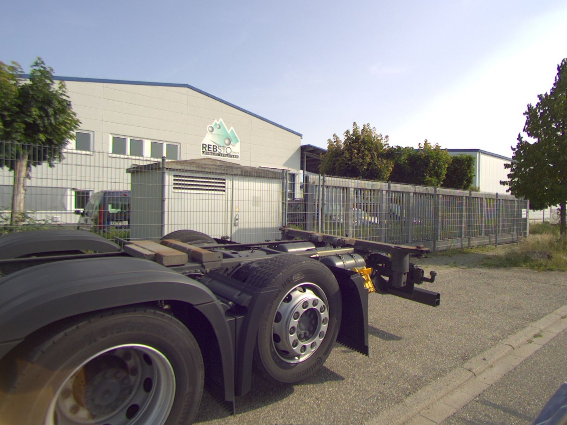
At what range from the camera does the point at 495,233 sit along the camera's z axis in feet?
46.2

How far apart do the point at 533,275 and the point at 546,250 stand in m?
2.70

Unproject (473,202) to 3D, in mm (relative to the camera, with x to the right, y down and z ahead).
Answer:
(6859, -370, 12500)

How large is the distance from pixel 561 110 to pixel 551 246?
383cm

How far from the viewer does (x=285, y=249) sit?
4138 mm

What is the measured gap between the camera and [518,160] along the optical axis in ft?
37.8

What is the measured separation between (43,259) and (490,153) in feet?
138

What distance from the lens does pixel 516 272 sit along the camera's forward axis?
810cm

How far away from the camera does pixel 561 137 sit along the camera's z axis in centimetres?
1014

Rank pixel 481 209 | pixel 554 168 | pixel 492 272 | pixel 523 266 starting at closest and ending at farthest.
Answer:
pixel 492 272 < pixel 523 266 < pixel 554 168 < pixel 481 209

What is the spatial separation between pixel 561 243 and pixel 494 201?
4.31 metres

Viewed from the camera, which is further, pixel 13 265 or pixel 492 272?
pixel 492 272

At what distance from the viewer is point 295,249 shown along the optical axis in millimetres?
4175

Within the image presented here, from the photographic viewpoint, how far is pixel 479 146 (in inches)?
1380

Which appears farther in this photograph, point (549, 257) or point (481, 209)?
point (481, 209)

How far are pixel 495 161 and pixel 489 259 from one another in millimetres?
33461

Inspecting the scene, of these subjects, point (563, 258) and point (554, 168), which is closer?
point (563, 258)

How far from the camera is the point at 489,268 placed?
333 inches

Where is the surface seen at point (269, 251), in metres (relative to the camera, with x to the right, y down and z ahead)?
(-0.16, 0.46, 4.34)

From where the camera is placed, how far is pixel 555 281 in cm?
730

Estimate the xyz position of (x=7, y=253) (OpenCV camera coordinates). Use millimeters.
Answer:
(-2172, 310, 2839)

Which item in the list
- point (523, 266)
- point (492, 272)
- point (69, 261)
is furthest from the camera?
point (523, 266)

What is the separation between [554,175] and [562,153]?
77 centimetres
